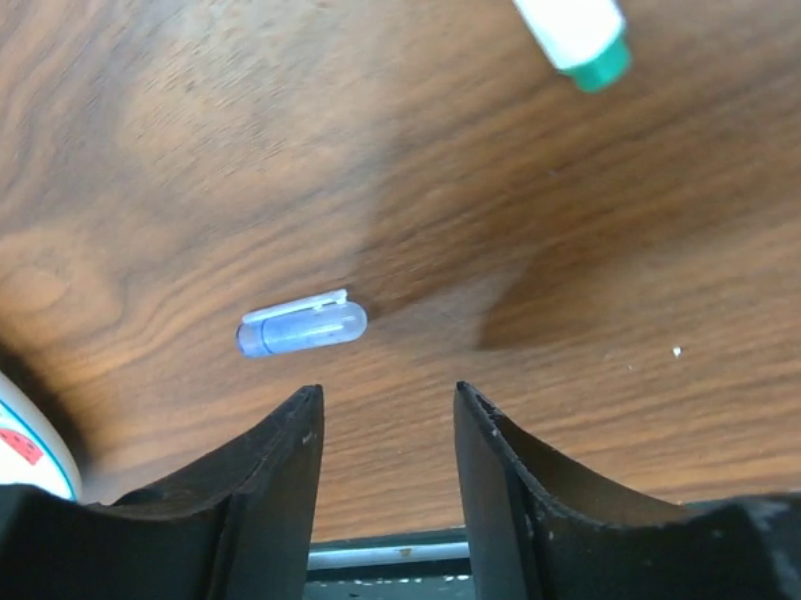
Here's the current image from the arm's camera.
How far is the grey-purple pen cap in front of your fingers, counting only the gripper's forward direction? No need to be exact. Reply in plain English.
About 2 centimetres, forward only.
Does the grey-purple pen cap appear on the left or right relative to the tool tip? Reply in plain English.
Hmm, left.
